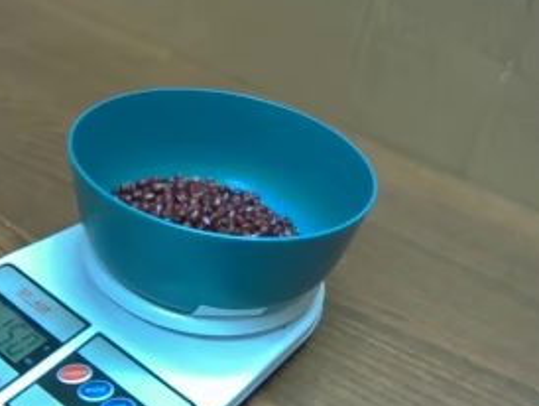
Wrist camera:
The real width of the blue bowl at x=225, y=136 is roughly 15.2 cm.
Between the white scale and the blue bowl at x=225, y=136, the one more in the foreground is the white scale.
The real-world distance between the blue bowl at x=225, y=136 and the white scale at x=115, y=377 is approximately 17.6 cm.
